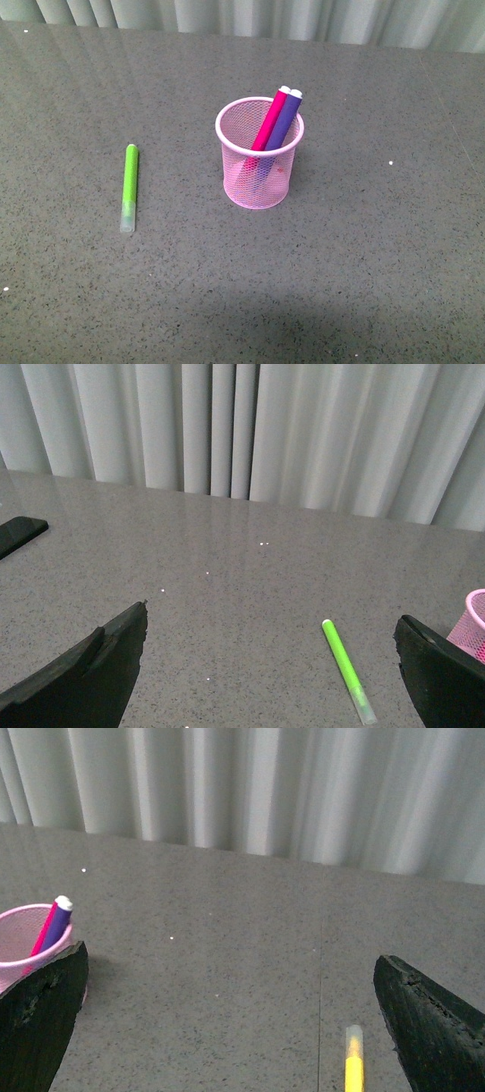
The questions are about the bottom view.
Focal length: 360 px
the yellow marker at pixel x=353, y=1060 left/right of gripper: Right
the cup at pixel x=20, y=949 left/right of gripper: Left
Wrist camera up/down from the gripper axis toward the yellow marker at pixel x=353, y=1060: Down
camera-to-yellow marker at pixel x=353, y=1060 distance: 317 millimeters
